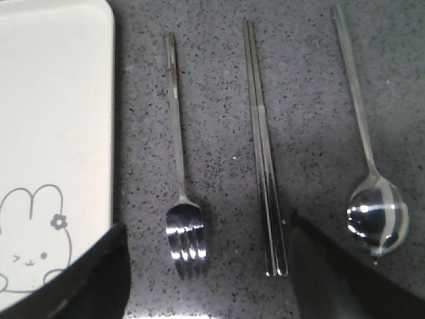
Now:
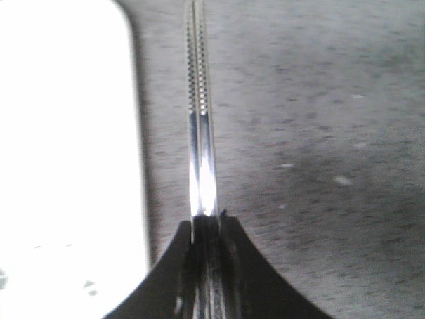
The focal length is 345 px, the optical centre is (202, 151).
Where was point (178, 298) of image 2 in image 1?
on the gripper
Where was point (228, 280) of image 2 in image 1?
on the gripper
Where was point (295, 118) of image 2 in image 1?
[240, 80]
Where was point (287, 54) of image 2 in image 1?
[234, 36]
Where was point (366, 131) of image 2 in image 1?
[292, 87]
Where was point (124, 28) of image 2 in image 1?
[111, 16]
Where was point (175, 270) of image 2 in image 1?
on the gripper
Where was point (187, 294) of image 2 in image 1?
on the gripper
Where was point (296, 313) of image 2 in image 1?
on the gripper
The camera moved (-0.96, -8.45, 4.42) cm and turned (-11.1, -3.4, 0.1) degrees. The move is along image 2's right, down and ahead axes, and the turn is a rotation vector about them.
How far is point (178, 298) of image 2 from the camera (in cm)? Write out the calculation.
In image 1: it moves with the camera, so can't triangulate
Estimated depth ≈ 7.2 cm
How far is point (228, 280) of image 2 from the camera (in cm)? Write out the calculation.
In image 1: it moves with the camera, so can't triangulate
Estimated depth ≈ 9.1 cm
